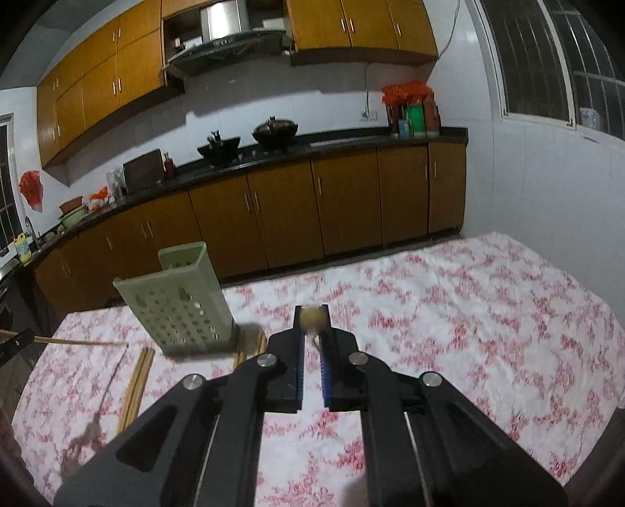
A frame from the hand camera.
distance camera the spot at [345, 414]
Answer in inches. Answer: 8.0 in from the camera.
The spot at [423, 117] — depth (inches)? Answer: Roughly 60.2 in from the viewpoint.
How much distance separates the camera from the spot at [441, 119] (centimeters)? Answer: It's 154.1 cm away.
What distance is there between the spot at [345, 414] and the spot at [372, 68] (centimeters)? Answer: Best guess: 222.5 cm.
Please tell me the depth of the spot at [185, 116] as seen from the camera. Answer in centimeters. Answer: Estimated at 150.5 cm.
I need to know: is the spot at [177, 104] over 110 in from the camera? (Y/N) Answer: N
